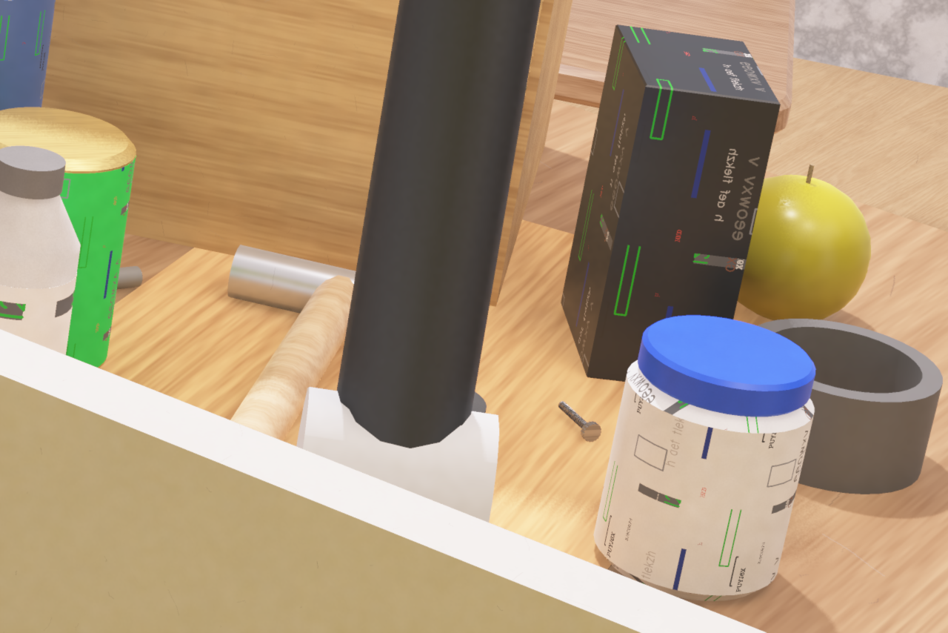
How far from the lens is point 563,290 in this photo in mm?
1709

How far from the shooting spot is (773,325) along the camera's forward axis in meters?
1.60

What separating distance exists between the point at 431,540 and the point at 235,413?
0.80 metres

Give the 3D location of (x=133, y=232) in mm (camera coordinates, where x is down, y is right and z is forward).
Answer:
(-43, -175, 1699)

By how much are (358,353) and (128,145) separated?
482 millimetres

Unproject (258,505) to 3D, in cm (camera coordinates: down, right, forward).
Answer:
(4.0, -4.5, 69.1)

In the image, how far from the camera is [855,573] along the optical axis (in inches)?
58.01

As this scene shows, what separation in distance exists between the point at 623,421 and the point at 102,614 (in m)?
0.71

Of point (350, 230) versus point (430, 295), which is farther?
point (350, 230)

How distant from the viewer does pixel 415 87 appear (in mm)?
1021

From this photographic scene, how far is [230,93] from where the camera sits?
1.67 meters

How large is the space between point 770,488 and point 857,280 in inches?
13.42

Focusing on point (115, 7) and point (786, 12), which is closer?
point (115, 7)

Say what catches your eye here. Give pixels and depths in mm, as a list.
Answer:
- box (666, 191): 1593 mm

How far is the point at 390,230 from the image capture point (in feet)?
3.38

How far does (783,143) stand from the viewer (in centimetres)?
405.1

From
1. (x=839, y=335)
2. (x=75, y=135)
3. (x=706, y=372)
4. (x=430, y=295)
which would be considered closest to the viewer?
(x=430, y=295)

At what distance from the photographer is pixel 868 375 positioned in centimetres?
161.8
